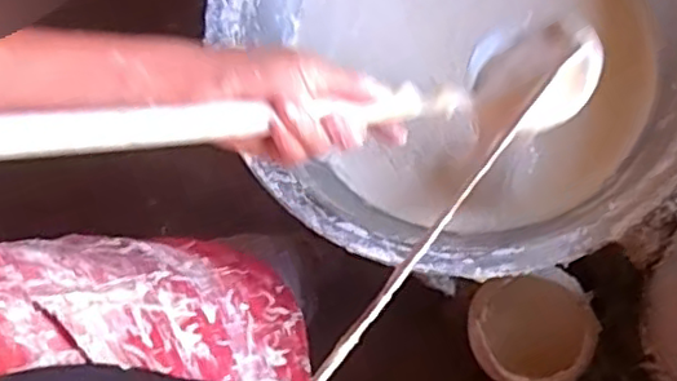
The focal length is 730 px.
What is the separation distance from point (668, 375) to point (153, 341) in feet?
1.979

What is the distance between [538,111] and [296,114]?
183 mm

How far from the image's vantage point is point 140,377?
1.574 feet

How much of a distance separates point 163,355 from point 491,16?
562mm

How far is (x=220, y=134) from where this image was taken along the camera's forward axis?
43.2 centimetres

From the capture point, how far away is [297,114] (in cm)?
43.9

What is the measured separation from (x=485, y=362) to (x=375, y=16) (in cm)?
43.6

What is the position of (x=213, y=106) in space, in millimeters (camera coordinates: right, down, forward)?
(-70, -49, 427)

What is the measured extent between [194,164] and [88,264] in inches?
27.67

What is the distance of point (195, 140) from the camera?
16.75 inches

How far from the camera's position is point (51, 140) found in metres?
0.392

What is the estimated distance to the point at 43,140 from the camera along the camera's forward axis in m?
0.390

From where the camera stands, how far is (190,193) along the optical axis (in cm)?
127.9

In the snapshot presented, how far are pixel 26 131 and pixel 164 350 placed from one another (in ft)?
0.727

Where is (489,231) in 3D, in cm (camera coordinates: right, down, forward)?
(16.0, 4.3, 76.3)

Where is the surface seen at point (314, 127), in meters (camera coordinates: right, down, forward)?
(-0.013, -0.039, 0.448)

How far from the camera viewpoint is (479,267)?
25.69 inches

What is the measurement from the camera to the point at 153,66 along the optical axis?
1.403 feet
